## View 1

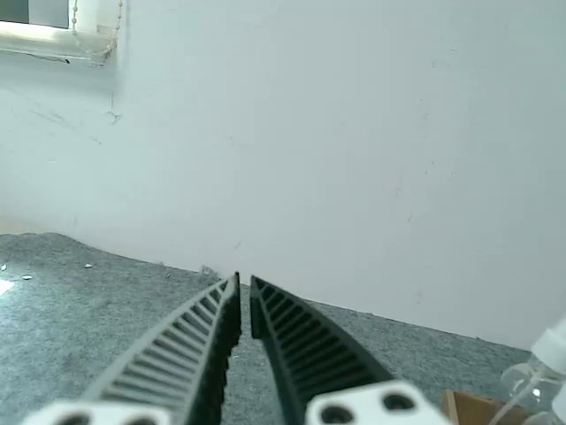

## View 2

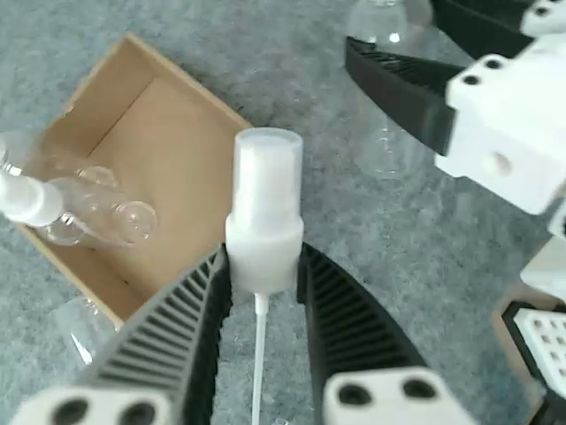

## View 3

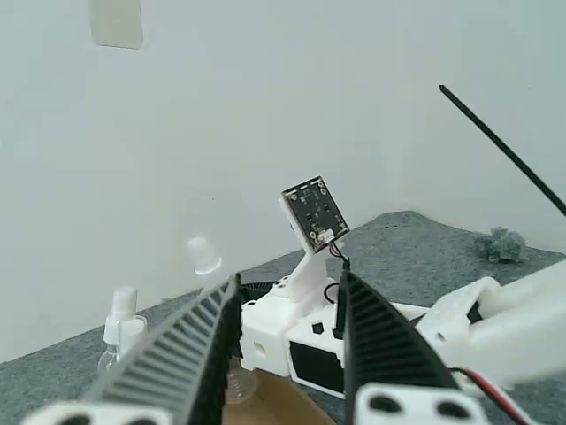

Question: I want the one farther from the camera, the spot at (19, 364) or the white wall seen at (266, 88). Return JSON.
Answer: {"value": "white wall seen at (266, 88)"}

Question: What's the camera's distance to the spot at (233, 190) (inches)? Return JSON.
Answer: {"value_in": 23.7}

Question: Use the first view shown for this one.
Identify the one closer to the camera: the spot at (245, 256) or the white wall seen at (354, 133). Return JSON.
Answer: {"value": "white wall seen at (354, 133)"}

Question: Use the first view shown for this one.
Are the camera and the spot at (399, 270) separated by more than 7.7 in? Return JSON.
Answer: {"value": true}

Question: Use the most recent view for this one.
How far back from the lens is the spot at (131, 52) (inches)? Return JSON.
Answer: {"value_in": 18.5}

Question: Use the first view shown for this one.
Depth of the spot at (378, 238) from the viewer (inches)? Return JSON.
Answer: {"value_in": 18.3}

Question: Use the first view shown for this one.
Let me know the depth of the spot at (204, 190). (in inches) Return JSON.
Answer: {"value_in": 19.6}

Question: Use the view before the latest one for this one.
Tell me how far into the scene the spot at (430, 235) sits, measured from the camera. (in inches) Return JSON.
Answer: {"value_in": 11.7}

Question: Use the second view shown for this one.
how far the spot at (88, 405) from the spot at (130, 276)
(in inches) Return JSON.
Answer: {"value_in": 10.2}

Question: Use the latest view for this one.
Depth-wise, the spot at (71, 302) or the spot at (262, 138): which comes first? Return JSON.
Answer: {"value": "spot at (71, 302)"}

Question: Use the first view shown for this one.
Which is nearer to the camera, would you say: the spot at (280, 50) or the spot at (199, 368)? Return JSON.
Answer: {"value": "spot at (199, 368)"}

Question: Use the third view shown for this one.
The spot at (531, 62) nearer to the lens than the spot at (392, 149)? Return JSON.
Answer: {"value": true}

